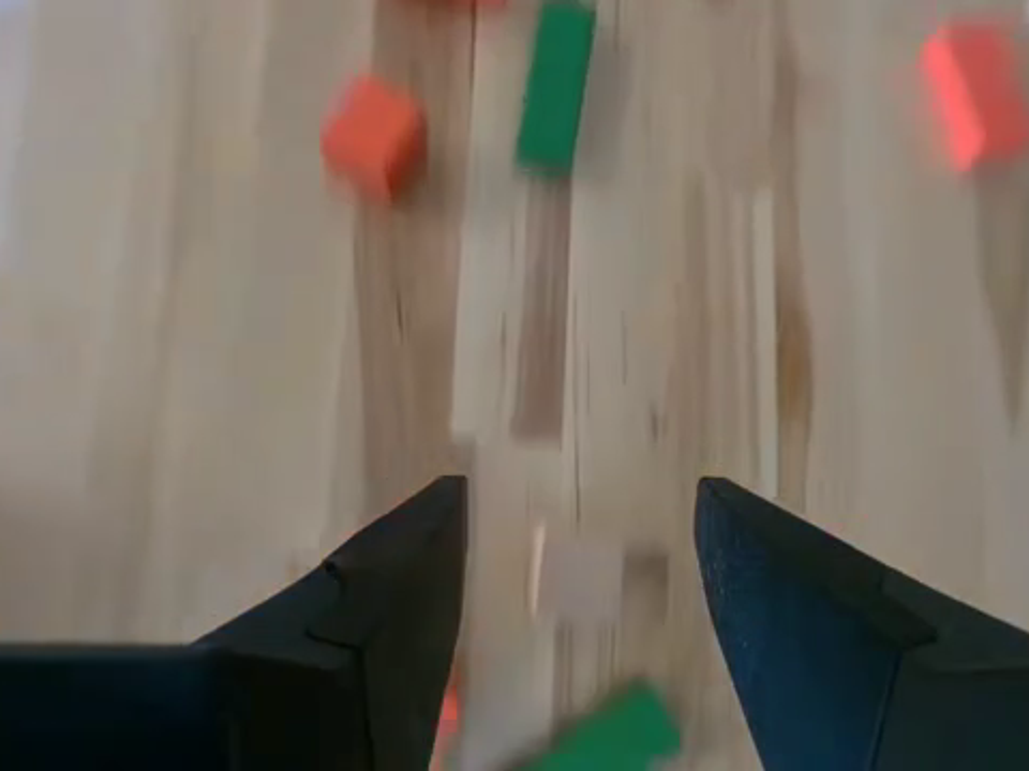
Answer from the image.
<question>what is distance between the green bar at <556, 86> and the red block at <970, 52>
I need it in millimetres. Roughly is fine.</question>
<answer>191 millimeters</answer>
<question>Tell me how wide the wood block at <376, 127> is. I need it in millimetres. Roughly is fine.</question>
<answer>36 millimeters</answer>
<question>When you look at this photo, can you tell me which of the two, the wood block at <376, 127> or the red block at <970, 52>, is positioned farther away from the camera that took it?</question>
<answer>The red block</answer>
